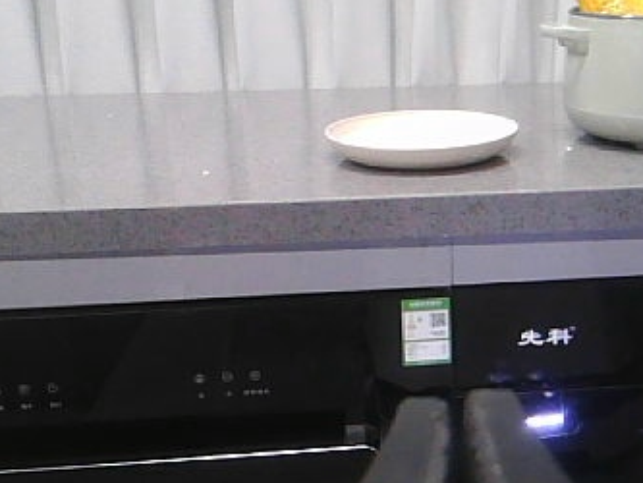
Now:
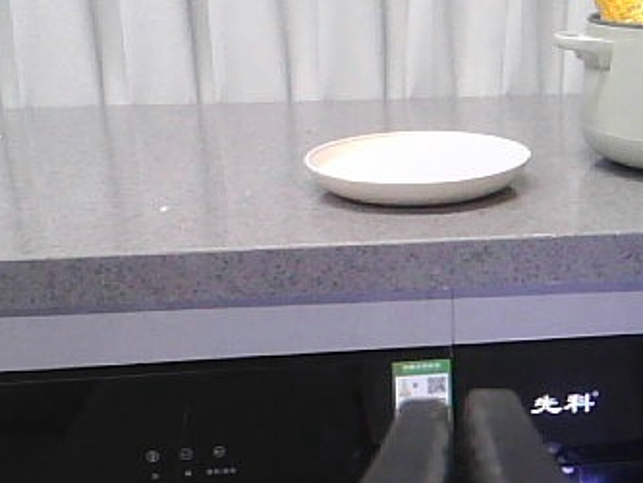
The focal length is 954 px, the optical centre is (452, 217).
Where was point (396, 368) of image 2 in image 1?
[404, 304]
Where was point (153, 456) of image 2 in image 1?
[199, 378]
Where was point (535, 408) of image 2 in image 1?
[522, 340]
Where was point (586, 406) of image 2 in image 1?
[565, 339]
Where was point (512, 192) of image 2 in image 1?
[503, 159]
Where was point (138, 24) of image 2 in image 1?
[170, 20]
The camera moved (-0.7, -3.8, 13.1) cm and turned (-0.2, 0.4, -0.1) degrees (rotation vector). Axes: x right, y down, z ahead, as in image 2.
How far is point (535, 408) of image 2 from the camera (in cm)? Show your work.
In image 1: (522, 340)
Lens distortion: small
Without the rotation = (522, 340) rotated by (0.2, -0.4, 0.1) degrees = (515, 337)
Shift in y = 337 - 408 = -71 px
Pixels from centre = 337 - 217 = 120 px
Depth = (focal length * move down - pixels from centre * move ahead) / shift = (954 * (-3.8) - 120 * 13.1) / (-71) = (-3625.2 - 1572) / (-71) = -5197.2 / (-71) = 73.2 cm
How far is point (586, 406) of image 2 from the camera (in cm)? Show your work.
In image 1: (565, 339)
Lens distortion: small
Without the rotation = (565, 339) rotated by (0.2, -0.4, 0.1) degrees = (558, 336)
Shift in y = 336 - 406 = -70 px
Pixels from centre = 336 - 217 = 119 px
Depth = (focal length * move down - pixels from centre * move ahead) / shift = (954 * (-3.8) - 119 * 13.1) / (-70) = (-3625.2 - 1558.9) / (-70) = -5184.1 / (-70) = 74.1 cm
